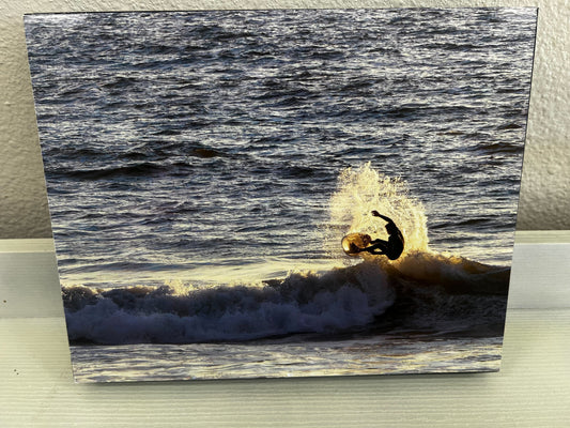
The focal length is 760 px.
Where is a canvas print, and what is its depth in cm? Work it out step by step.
Location: (281, 187)
Edges: (50, 192), (517, 183)
Size in the image = sqrt((517 - 50)^2 + (192 - 183)^2) = 467 px
Physical size ≈ 24.0 cm
Depth = focal length * physical size / size in the image = 760 * 24.0 / 467 = 39.1 cm
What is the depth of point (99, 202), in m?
0.392
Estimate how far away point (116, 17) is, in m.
0.373
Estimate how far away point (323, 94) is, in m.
0.383
